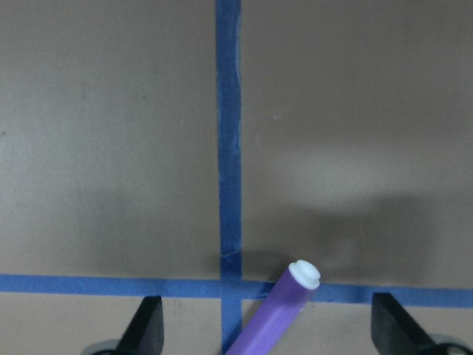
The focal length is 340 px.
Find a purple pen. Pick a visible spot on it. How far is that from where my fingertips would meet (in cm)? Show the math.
Where the fingertips would meet: at (264, 301), depth ≈ 16.0 cm
Purple pen: at (296, 286), depth ≈ 14.5 cm
Forward = object depth - fingertip depth = 14.5 - 16.0 = -1.5 cm
Right of the fingertips ≈ 1.2 cm
Down from the fingertips ≈ -1.2 cm
Total distance = √(forward² + right² + down²) = √((-1.5)² + 1.2² + (-1.2)²) = 2.3 cm
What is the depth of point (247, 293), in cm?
16.1
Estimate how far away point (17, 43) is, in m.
0.14
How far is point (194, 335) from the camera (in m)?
0.17
